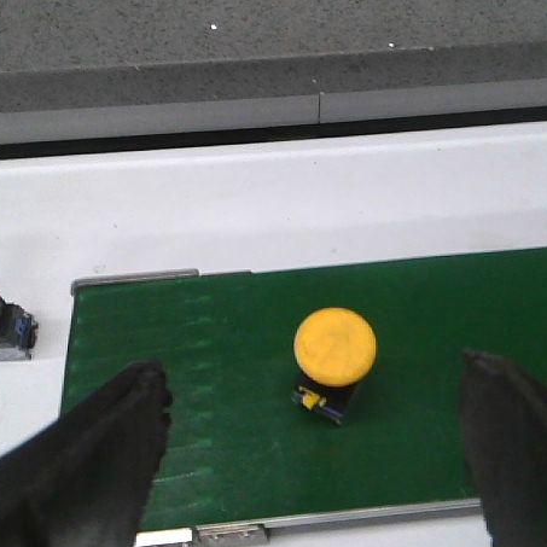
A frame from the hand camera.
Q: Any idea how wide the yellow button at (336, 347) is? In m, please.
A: Probably around 0.041 m.
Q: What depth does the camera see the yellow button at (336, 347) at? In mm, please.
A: Its depth is about 292 mm.
